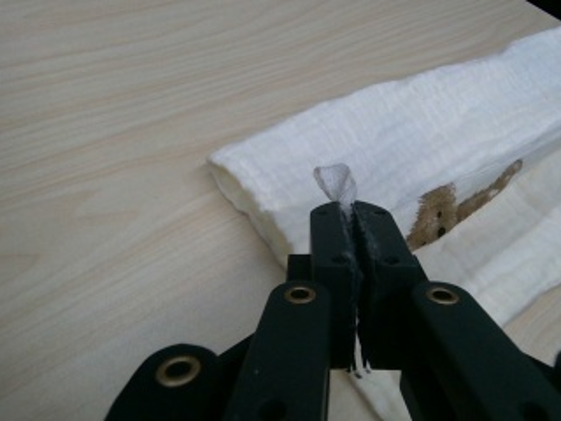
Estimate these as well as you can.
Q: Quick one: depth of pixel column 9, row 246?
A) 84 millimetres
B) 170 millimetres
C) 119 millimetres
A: B
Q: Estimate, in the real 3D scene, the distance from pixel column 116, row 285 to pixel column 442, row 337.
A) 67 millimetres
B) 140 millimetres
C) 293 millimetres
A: B
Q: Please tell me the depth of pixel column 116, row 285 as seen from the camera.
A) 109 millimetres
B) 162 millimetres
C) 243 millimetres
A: B
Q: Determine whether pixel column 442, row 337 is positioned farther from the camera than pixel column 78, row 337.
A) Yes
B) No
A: B
